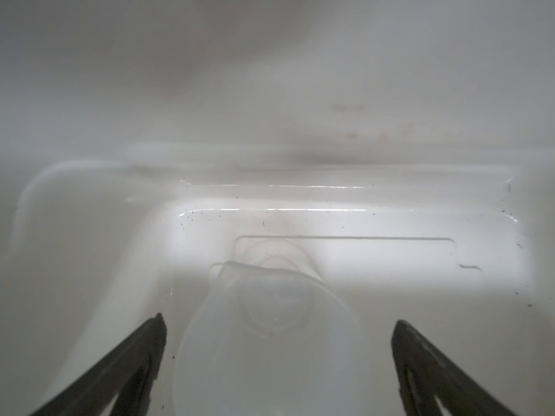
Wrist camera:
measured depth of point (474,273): 179 millimeters.
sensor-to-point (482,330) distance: 178 millimeters.
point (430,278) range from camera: 179 millimeters.
